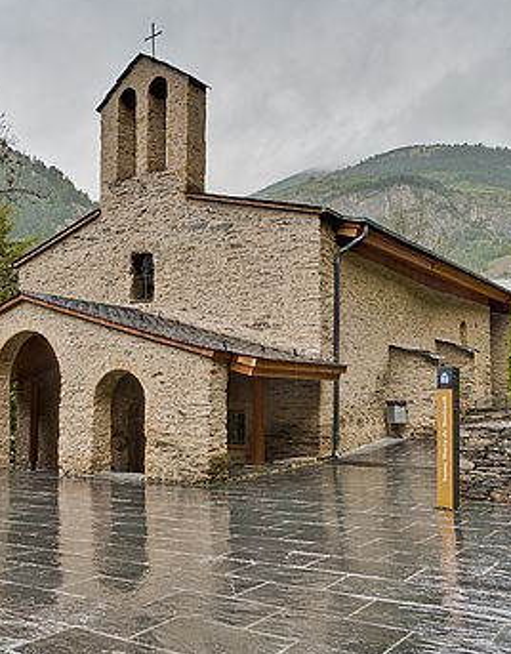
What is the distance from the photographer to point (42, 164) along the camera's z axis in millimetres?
45191

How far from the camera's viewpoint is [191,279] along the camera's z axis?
46.4ft

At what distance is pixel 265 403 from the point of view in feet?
44.5

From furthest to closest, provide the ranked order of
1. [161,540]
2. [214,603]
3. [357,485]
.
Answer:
[357,485] → [161,540] → [214,603]

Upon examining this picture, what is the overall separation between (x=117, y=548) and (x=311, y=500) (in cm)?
325

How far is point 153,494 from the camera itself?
887cm

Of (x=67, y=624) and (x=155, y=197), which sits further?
(x=155, y=197)

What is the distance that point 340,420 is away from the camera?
13.2 metres

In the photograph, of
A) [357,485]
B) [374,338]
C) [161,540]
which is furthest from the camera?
[374,338]

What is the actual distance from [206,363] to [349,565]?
5289 millimetres

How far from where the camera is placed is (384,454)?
43.8ft

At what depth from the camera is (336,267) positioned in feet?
43.3

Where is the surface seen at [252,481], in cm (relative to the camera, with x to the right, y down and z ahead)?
(-4, 229, 1026)

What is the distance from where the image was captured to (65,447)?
36.4 ft

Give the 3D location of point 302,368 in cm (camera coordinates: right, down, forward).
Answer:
(78, 71, 1164)

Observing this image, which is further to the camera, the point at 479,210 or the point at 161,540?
the point at 479,210

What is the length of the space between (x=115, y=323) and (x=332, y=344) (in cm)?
430

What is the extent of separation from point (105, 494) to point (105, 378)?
2.46 m

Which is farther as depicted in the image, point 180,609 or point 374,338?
point 374,338

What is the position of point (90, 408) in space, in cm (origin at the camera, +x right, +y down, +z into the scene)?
(-259, 129, 1086)

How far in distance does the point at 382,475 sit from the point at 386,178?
2271 inches

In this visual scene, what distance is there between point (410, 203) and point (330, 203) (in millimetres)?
7007

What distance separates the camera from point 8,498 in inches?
338
